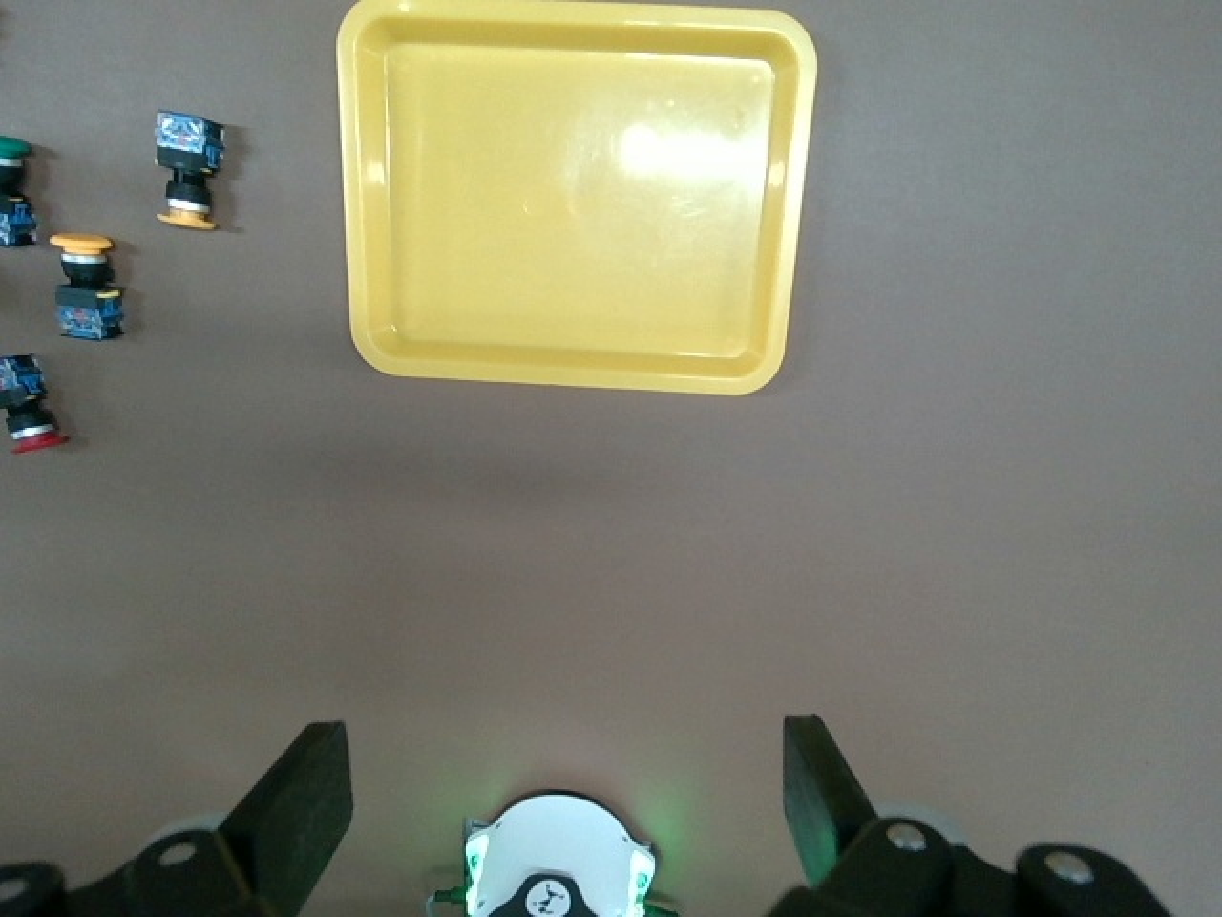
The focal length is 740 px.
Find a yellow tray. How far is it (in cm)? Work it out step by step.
Location: (575, 176)
Endpoints: (344, 181), (798, 204)
Size in pixels = √((798 − 344)² + (204 − 181)²) = 455 px
Physical size ≈ 32.8 cm
Distance = focal length × physical size / size in pixels = 740 × 32.8 / 455 = 53.3 cm
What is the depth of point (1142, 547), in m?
0.609
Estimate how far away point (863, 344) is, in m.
0.575
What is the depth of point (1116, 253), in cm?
54.5
